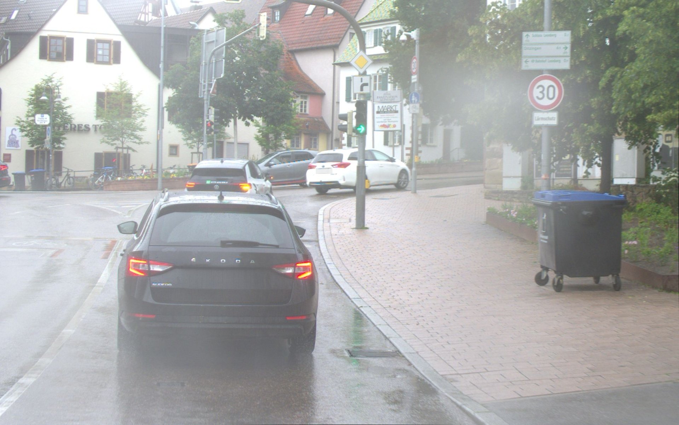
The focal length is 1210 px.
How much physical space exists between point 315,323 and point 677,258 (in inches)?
319

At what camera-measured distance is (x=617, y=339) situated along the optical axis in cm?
1154

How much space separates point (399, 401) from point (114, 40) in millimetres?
60034

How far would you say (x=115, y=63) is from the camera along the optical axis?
66494 mm

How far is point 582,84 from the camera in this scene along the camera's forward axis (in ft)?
79.5

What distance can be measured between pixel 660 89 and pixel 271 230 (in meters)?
9.00

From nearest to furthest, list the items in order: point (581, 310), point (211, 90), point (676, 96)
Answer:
point (581, 310), point (676, 96), point (211, 90)

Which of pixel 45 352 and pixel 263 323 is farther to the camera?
pixel 45 352

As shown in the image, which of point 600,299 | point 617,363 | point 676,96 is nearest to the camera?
point 617,363

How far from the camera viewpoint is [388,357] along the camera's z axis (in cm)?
1116

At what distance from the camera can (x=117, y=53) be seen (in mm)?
70510

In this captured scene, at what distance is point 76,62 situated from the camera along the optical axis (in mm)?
65798

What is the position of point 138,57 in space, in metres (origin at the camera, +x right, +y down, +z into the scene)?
(-10.99, -8.27, 66.85)

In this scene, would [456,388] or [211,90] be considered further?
[211,90]

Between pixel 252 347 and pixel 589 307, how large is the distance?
5723 millimetres

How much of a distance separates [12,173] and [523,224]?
23.3 m

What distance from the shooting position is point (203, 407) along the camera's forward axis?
9.63m

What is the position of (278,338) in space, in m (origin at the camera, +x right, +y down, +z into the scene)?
(-0.48, 1.05, 9.82)

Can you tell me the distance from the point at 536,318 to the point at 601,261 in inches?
108

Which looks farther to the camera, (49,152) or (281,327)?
(49,152)

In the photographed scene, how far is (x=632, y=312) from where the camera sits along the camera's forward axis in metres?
13.8

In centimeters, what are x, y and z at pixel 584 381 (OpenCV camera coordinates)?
(195, 136, 955)

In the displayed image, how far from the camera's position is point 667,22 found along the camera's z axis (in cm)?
1645
